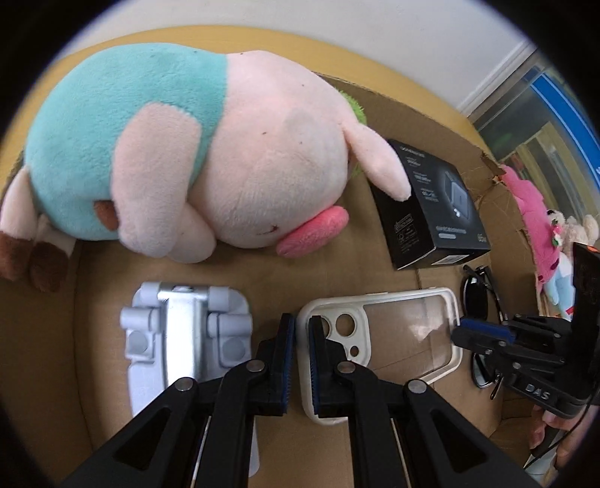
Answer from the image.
Query: Find the distance between the plush pig at (180, 150) and the camera. Give it in m. Don't guess: give 'N/A' if it isn't shown.
Result: about 0.057 m
Query: Estimate the distance that separates point (255, 82) and point (302, 377). Give it in m.
Result: about 0.143 m
Query: I'd like the distance from the camera to point (321, 304). Give it in m.
Result: about 0.133 m
Query: The grey folding stand closer than 0.19 m to the lens? Don't guess: give 'N/A' if it isn't shown.
Result: yes
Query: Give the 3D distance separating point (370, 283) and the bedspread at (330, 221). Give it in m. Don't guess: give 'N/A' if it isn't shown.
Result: N/A
